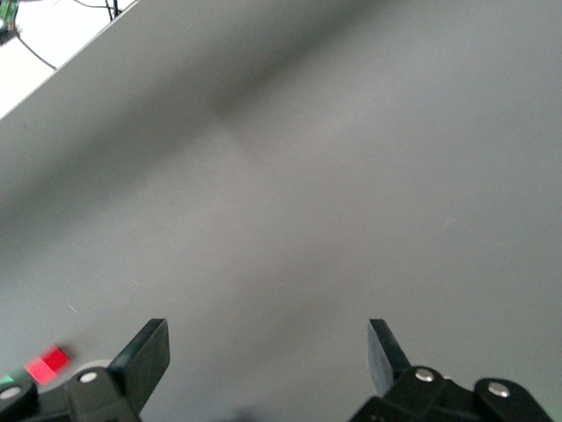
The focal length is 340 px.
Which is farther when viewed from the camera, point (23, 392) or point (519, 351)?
point (519, 351)

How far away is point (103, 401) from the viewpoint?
91 mm

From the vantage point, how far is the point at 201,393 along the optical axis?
0.58 meters

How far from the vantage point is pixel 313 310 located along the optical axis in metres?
0.55

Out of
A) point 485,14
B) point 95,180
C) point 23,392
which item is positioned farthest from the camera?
point 95,180

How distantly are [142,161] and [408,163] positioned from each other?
399mm

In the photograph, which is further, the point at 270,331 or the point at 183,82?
the point at 270,331

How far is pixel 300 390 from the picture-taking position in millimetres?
570

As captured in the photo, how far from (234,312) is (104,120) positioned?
35.8cm

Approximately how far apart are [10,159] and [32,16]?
0.22 meters

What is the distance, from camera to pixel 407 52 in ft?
1.54

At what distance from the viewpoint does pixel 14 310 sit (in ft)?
1.88

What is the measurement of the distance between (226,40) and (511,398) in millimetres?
507

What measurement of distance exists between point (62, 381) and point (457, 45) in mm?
828

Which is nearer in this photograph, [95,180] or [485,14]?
[485,14]

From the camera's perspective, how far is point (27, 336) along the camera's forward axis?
58.0cm

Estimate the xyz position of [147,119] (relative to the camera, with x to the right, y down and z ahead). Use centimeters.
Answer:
(-20.2, -13.9, 50.4)

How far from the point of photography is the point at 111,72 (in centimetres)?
49.4

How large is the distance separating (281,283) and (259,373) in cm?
16.5

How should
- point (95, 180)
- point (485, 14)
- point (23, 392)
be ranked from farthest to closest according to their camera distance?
point (95, 180) → point (485, 14) → point (23, 392)

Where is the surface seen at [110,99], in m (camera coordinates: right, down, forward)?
(-0.257, -0.167, 0.502)

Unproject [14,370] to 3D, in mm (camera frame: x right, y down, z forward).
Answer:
(-472, 278, 593)

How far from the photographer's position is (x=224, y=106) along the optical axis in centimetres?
49.6
